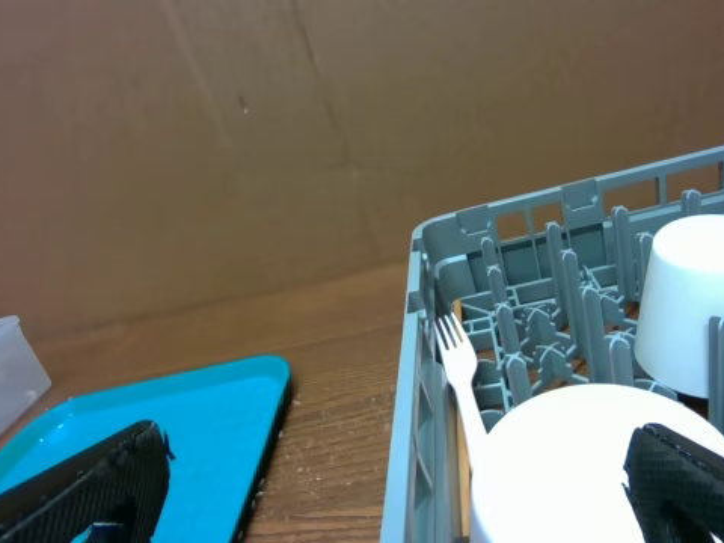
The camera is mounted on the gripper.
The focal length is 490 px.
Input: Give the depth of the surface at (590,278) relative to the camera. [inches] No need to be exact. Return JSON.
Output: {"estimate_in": 17}
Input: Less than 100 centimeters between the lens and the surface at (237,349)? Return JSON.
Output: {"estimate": true}
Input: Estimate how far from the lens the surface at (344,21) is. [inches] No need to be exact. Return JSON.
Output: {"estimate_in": 21}
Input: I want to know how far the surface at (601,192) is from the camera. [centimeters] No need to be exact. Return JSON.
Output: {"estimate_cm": 41}
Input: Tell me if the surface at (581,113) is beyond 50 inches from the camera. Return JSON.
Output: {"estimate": false}
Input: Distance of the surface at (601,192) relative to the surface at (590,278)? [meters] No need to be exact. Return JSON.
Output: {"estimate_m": 0.08}
